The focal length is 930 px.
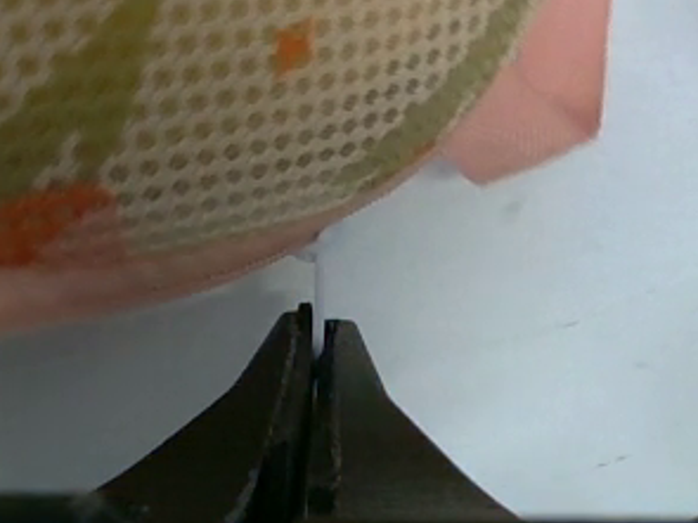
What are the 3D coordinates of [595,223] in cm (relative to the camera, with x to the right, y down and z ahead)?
(5.6, -1.0, 21.6)

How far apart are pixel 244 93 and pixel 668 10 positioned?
13.2 cm

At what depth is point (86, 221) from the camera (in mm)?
115

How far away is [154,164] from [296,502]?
1.98 inches

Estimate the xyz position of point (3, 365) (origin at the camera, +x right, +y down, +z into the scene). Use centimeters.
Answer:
(-5.3, 1.5, 14.2)

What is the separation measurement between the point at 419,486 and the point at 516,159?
0.398ft

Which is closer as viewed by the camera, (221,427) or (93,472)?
(221,427)

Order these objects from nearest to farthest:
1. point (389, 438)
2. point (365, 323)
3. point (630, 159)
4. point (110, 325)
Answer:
point (389, 438), point (110, 325), point (365, 323), point (630, 159)

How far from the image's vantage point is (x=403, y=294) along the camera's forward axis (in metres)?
0.19

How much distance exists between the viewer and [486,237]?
0.20 metres

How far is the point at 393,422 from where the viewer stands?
100mm

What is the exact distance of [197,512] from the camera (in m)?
0.07

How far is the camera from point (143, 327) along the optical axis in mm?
155

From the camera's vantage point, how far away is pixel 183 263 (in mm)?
127

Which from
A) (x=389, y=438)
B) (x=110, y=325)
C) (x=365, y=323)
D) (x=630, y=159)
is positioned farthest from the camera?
(x=630, y=159)

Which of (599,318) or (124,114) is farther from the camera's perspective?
(599,318)

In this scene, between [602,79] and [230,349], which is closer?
[230,349]

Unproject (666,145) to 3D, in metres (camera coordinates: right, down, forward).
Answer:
(0.076, -0.029, 0.224)

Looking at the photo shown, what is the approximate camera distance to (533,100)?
0.19 metres

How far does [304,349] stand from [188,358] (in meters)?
0.04

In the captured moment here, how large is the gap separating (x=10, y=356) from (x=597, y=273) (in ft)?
0.45

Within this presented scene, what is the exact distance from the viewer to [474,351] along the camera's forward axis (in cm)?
20.4
